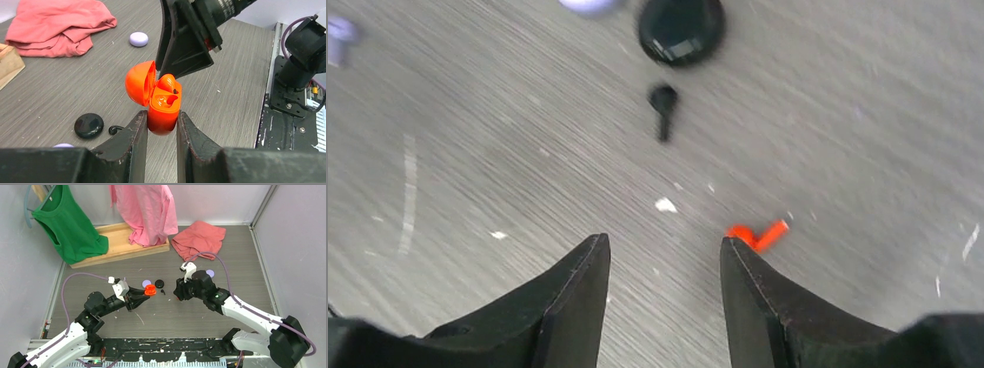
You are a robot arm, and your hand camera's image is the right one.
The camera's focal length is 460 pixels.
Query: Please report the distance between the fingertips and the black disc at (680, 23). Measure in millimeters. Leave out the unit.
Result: 143
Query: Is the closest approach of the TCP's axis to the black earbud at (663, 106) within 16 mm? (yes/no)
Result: No
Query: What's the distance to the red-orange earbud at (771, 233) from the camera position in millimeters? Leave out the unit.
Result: 239
